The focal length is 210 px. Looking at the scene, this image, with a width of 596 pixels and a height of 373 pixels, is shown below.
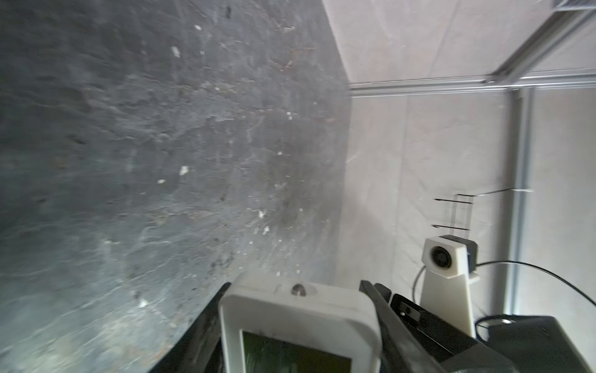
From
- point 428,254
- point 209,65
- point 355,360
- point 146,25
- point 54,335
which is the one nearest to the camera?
point 355,360

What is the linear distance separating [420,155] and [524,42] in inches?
12.92

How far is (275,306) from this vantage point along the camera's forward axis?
67 mm

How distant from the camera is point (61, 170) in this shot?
3.48 inches

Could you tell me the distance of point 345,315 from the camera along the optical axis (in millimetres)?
65

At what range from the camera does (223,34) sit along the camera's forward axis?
0.536 ft

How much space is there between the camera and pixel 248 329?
69 mm

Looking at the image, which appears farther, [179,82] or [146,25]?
[179,82]

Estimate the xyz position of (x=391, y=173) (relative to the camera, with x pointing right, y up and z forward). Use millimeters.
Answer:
(326, 10, 727)

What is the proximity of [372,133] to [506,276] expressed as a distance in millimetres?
540

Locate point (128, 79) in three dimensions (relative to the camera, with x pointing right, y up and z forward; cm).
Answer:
(-8.8, 4.7, 10.8)

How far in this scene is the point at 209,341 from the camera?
64mm

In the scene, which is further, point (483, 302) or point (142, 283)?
point (483, 302)

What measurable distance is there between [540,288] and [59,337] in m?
0.927

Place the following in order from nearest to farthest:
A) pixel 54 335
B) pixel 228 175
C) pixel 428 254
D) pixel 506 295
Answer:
pixel 54 335
pixel 228 175
pixel 428 254
pixel 506 295

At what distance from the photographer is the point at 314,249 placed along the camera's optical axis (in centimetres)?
45.2

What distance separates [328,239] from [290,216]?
0.983 feet

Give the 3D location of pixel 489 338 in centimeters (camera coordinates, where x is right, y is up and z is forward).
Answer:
(20.8, -16.3, 22.5)

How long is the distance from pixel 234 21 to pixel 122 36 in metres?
0.095

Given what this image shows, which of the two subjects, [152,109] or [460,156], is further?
[460,156]

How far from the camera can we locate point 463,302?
0.201 metres

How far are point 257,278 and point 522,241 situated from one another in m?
0.812

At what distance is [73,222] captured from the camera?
93 millimetres
